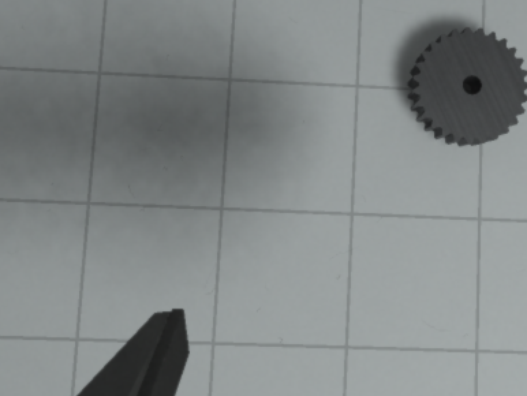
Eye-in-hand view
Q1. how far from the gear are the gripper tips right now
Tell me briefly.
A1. The gear lies roughly 131 mm from the fingertips.

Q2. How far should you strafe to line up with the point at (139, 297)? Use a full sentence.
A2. Measured left/right from the fingertips, the point at (139, 297) sits 80 mm left.

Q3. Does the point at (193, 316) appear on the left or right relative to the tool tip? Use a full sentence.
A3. With the gripper as reference, the point at (193, 316) sits to the left.

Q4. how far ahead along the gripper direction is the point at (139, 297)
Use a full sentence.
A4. In the gripper's forward direction, the gap from the tips to the point at (139, 297) measures 87 mm.

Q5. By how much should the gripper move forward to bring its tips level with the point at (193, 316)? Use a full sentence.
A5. In the pointing direction, the distance still to close between the jaws and the point at (193, 316) is 85 mm.

